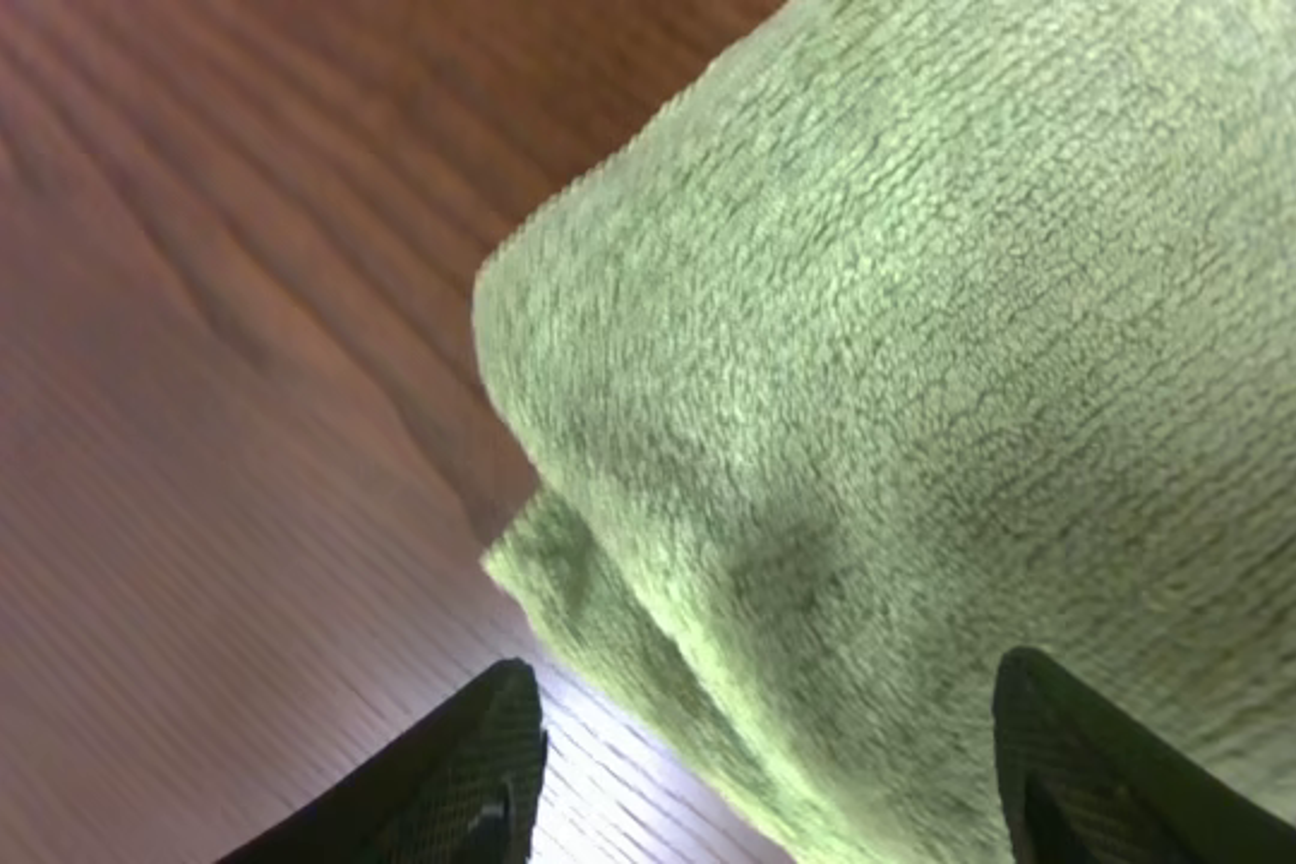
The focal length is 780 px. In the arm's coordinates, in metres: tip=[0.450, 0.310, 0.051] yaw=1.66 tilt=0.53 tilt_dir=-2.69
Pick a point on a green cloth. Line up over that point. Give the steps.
Green cloth: pixel (1006, 337)
Spot straight below the gripper: (791, 657)
Error right in the picture ≈ 0.035 m
Error up in the picture ≈ 0.052 m
Picture right, in the arm's axes = (cos(yaw), sin(yaw)) = (cos(1.66), sin(1.66)) = (-0.089, 0.996)
Picture up, in the arm's axes = (-sin(yaw), cos(yaw)) = (-0.996, -0.089)
Move = error right * picture right + error up * picture up = 0.035 * (-0.089, 0.996) + 0.052 * (-0.996, -0.089) = (-0.055, 0.030) m
Goal = tip + move = (0.450, 0.310) + (-0.055, 0.030) = (0.395, 0.340) m
Length of the move = sqrt((-0.055)^2 + 0.030^2) = 0.063 m
Already lined up (within 0.02 m)? 0.063 >= 0.02, so no
